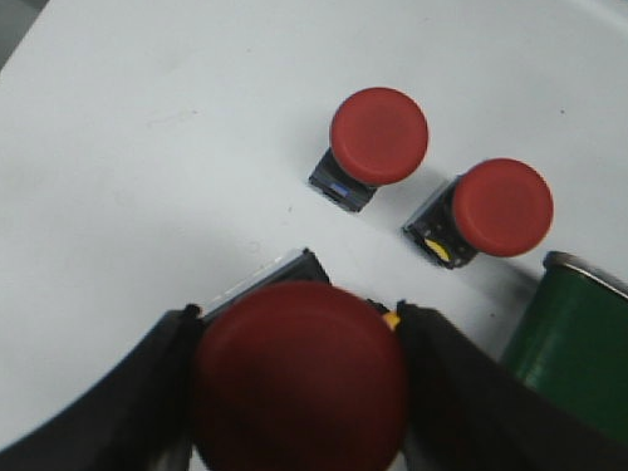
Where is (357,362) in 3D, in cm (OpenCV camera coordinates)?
(0.8, 2.2, 11.0)

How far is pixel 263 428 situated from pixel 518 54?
27.4cm

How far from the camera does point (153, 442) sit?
0.090 metres

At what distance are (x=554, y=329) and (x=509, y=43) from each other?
158 mm

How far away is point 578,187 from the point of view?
1.045ft

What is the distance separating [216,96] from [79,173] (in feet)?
0.249

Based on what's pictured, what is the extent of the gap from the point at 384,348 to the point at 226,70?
22.5 centimetres

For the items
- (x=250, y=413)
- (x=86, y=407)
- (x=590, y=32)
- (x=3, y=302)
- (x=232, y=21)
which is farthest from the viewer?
(x=590, y=32)

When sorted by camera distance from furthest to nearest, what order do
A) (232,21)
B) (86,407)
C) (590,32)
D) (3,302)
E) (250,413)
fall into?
(590,32) > (232,21) > (3,302) > (250,413) > (86,407)

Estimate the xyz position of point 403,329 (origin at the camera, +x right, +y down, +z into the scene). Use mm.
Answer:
(18, 19, 124)

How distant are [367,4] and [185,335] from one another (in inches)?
9.72

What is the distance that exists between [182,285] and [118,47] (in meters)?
0.122

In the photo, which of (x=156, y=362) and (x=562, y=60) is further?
(x=562, y=60)

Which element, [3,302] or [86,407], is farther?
[3,302]

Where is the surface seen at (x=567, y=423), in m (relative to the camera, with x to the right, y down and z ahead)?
(0.032, 0.024, 0.081)

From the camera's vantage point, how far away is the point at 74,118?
294 mm

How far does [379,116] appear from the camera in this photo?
23.4 centimetres

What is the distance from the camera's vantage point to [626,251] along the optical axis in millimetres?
318

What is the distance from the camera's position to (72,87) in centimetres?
29.5

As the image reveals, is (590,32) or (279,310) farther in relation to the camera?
(590,32)

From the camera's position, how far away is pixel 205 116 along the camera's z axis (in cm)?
30.1

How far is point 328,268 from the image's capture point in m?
0.302

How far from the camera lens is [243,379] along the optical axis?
109mm
